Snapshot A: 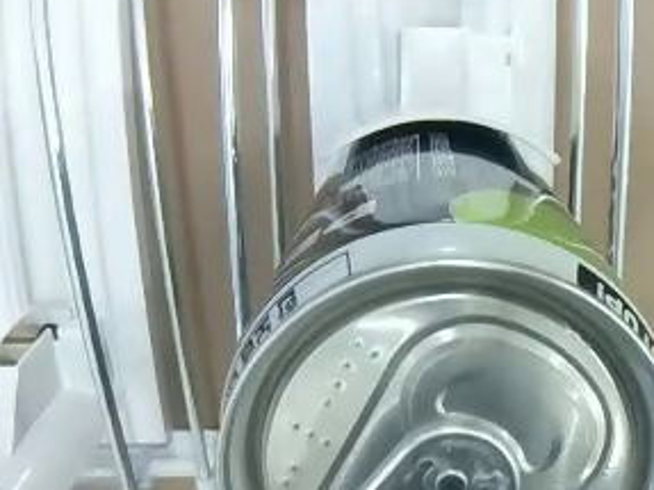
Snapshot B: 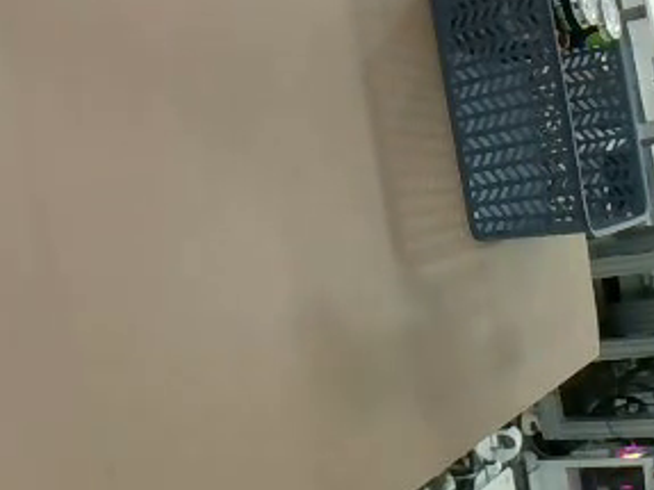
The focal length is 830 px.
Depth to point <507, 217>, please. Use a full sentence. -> Looking through the camera, point <507, 217> is about 774 mm away.
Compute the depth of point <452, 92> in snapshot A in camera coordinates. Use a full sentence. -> Point <452, 92> in snapshot A is at a depth of 214 mm.
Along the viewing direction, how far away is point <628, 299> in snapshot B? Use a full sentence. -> The distance from the camera to point <628, 299> in snapshot B is 2766 mm.
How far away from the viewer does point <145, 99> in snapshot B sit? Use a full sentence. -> The distance from the camera to point <145, 99> in snapshot B is 499 mm.
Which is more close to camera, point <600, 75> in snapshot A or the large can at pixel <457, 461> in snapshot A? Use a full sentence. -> For point <600, 75> in snapshot A versus the large can at pixel <457, 461> in snapshot A, closer to the camera is the large can at pixel <457, 461> in snapshot A.
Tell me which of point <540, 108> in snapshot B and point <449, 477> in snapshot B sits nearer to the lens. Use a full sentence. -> Between point <449, 477> in snapshot B and point <540, 108> in snapshot B, the nearer to the camera turns out to be point <540, 108> in snapshot B.
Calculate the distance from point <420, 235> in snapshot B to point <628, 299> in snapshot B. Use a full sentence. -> The distance of point <420, 235> in snapshot B from point <628, 299> in snapshot B is about 2263 mm.
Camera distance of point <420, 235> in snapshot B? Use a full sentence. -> Looking through the camera, point <420, 235> in snapshot B is about 729 mm away.
